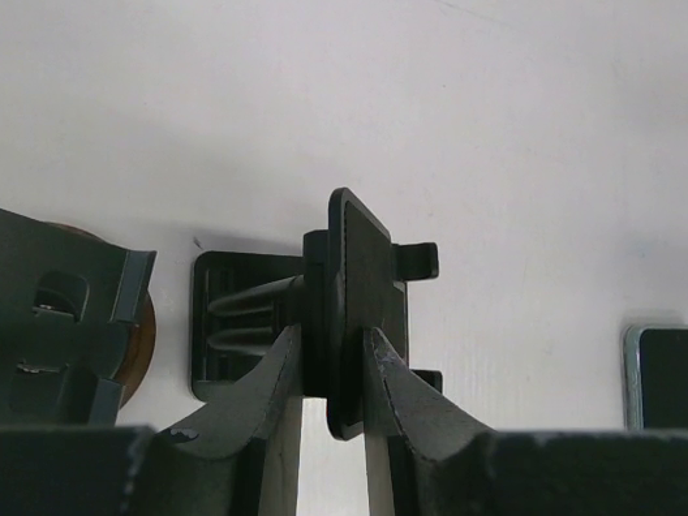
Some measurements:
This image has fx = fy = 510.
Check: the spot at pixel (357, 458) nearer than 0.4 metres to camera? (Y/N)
Y

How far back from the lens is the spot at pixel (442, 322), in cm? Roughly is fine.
29 centimetres

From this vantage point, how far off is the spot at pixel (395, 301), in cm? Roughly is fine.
19 centimetres

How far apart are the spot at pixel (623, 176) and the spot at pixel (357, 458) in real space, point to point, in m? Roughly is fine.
0.28 metres

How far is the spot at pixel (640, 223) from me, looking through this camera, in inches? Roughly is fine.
15 inches

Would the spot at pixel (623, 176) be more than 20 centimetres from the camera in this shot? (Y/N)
Y

